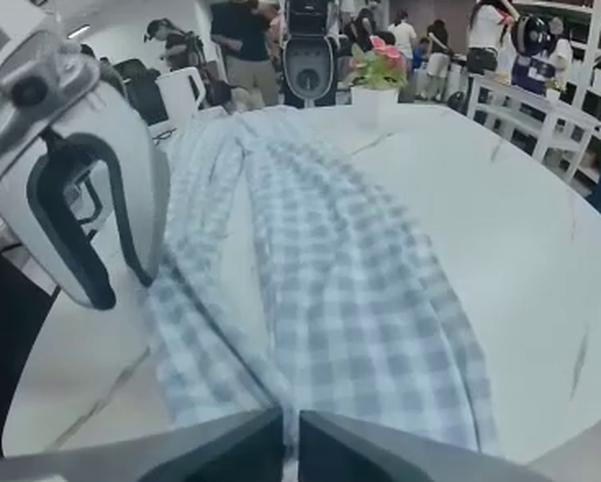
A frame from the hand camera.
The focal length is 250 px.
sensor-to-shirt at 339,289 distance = 166 millimeters.
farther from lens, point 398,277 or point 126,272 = Point 126,272.
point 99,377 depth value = 130 millimeters.
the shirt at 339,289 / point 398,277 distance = 42 millimeters.
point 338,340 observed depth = 137 millimeters.
